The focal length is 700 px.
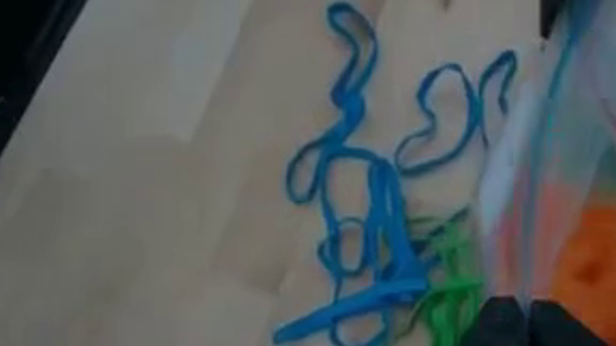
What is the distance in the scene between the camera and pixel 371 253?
0.36 meters

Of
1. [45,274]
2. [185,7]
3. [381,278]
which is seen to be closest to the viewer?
[381,278]

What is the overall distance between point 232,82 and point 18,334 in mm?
183

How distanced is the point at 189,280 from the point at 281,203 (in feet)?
0.21

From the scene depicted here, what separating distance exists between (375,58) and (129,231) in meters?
0.17

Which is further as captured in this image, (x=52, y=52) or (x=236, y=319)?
(x=52, y=52)

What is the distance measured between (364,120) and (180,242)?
0.12 meters

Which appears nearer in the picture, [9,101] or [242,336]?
[242,336]

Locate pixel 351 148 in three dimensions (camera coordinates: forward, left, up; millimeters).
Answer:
(396, -26, 14)

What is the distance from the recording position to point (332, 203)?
0.39 m

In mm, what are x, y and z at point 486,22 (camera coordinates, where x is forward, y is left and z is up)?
(408, -106, 90)

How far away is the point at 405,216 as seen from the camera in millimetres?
368

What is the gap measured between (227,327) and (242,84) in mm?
150

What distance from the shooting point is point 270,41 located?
0.45m

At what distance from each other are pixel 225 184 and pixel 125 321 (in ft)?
0.30

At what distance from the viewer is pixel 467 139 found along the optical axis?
1.236 feet

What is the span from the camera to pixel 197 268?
1.288 feet

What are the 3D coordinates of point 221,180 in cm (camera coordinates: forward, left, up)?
(41.3, 4.7, -0.5)

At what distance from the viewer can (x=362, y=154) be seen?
391mm

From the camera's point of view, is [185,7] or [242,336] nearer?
[242,336]

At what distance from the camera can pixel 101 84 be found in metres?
0.47

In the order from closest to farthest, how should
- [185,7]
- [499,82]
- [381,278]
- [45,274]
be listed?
[381,278] → [499,82] → [45,274] → [185,7]

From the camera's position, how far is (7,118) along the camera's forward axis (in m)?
0.48
